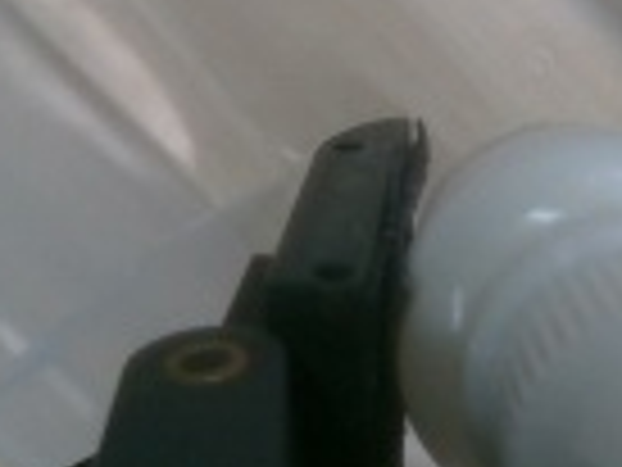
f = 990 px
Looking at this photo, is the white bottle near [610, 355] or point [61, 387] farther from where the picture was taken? Point [61, 387]
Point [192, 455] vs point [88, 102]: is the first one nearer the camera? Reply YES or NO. YES
